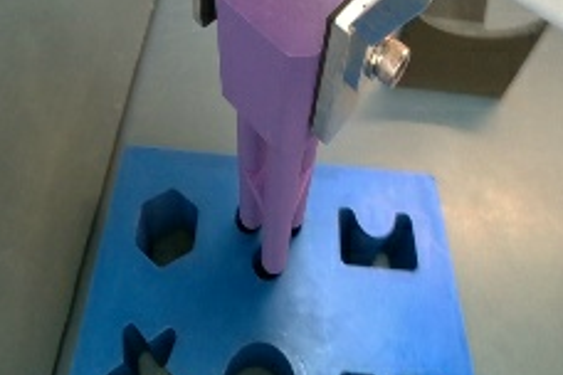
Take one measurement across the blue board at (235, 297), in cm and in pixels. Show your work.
True size ≈ 22.6 cm
Edges: (90, 297), (455, 297)
Apparent size = 455 - 90 = 365 px
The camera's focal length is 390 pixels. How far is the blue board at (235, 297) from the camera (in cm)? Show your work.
Distance from the camera = focal length * true size / apparent size = 390 * 22.6 / 365 = 24.1 cm
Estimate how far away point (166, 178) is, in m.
0.274
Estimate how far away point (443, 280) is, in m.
0.244
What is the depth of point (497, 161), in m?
0.346
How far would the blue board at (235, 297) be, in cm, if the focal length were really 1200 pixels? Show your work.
Distance from the camera = focal length * true size / apparent size = 1200 * 22.6 / 365 = 74.3 cm
